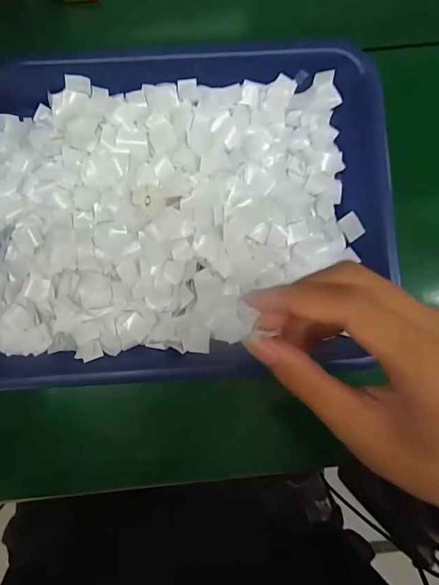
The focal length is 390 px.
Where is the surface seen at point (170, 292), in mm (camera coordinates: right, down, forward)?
(-39, -1, 298)

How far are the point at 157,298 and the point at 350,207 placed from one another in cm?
17.2

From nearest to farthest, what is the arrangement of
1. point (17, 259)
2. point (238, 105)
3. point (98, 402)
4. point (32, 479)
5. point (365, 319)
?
1. point (365, 319)
2. point (17, 259)
3. point (238, 105)
4. point (32, 479)
5. point (98, 402)

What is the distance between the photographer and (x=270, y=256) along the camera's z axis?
1.001 feet

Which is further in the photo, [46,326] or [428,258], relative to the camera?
[428,258]

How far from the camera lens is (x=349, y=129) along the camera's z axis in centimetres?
32.2

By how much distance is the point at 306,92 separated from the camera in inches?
12.79

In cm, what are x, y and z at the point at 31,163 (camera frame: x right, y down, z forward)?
(-14.9, -10.3, 28.3)

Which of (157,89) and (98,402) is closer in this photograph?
(157,89)

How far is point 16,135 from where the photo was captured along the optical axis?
0.943 ft

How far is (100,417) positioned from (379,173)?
452 mm

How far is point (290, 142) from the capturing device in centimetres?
31.8

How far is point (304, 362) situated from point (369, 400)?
3.3 cm

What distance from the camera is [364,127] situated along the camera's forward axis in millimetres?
315

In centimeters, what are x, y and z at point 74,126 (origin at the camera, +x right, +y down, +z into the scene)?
(-11.7, -13.5, 29.0)

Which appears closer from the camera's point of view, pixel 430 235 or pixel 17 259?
pixel 17 259

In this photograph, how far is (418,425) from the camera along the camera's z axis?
0.588 feet

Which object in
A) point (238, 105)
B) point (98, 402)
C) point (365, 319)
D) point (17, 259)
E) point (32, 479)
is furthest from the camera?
point (98, 402)

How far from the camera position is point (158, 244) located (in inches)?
11.68

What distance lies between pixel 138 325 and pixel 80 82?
0.199 metres

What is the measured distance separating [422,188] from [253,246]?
0.388 m

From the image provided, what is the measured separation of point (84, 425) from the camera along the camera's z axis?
522 millimetres

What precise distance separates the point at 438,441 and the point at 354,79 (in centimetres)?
26.3
